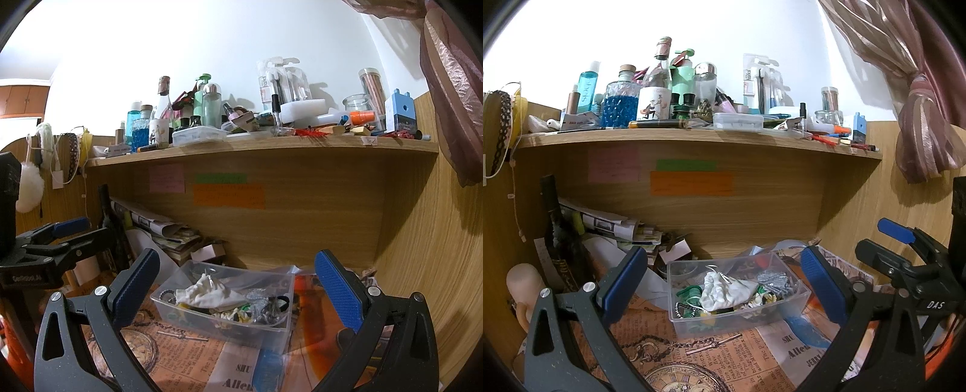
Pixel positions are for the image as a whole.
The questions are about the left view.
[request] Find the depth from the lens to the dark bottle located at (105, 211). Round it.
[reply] 15 inches.
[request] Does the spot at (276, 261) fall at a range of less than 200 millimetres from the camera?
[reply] Nope.
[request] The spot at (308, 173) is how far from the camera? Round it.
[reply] 17 inches.
